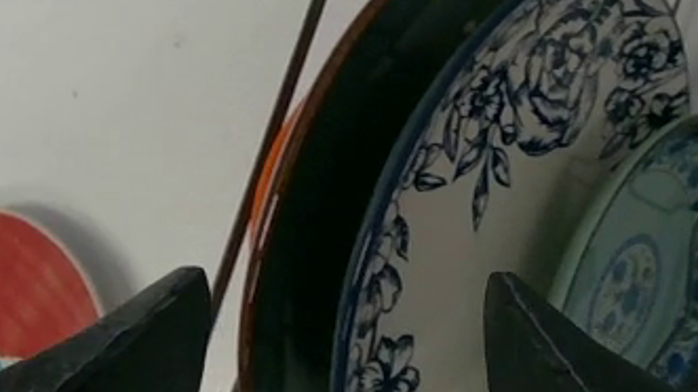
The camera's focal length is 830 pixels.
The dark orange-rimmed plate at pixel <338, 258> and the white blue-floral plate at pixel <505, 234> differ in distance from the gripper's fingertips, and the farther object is the white blue-floral plate.
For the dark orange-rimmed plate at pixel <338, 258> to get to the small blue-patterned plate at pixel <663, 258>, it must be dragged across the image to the right.
